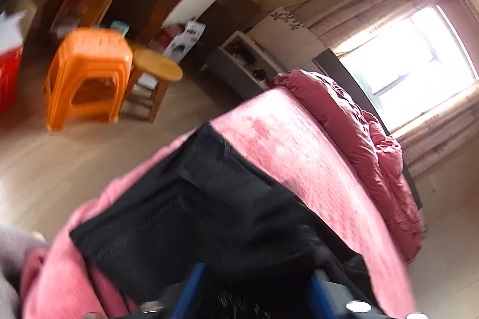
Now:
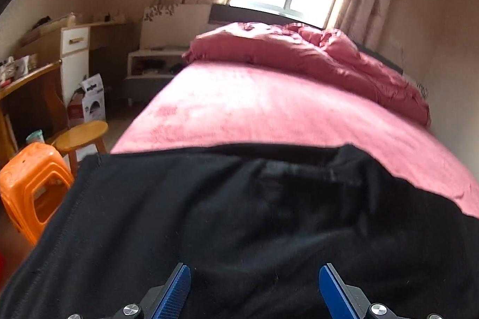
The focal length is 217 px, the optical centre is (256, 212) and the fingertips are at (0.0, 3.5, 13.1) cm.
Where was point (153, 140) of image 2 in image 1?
[248, 150]
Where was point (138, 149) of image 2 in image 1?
[237, 151]
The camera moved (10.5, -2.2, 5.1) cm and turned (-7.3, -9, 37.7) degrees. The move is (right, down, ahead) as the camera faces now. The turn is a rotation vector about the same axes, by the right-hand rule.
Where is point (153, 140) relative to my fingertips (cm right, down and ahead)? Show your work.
In image 1: (248, 150)
Lens distortion: too large to triangulate
Depth ≈ 25.3 cm
Right of the camera ≈ -13.7 cm
Down from the camera ≈ -9.6 cm
From the fingertips = (right, down, depth) - fingertips = (-13.7, -9.6, 25.3) - (0.0, 3.5, 13.1) = (-13.7, -13.1, 12.2) cm
Would closing now pinch that exact spot? no
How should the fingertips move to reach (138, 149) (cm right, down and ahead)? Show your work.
In image 1: (237, 151)
Lens distortion: too large to triangulate
Depth ≈ 23.8 cm
Right of the camera ≈ -15.0 cm
Down from the camera ≈ -8.0 cm
From the fingertips = (right, down, depth) - fingertips = (-15.0, -8.0, 23.8) - (0.0, 3.5, 13.1) = (-15.0, -11.5, 10.7) cm
Would closing now pinch that exact spot? no
